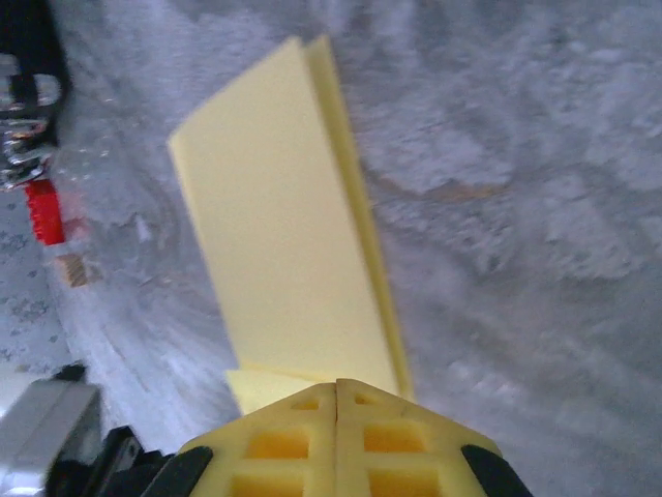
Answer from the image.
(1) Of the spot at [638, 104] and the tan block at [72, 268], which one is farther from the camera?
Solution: The tan block at [72, 268].
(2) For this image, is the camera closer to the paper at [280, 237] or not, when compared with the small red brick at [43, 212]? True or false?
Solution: True.
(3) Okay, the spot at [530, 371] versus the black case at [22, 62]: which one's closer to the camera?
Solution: The spot at [530, 371].
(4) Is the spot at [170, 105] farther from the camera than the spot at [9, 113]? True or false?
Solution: False.
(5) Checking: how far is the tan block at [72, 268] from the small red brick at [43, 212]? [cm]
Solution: 7cm.
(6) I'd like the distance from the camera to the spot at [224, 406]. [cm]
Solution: 22cm.
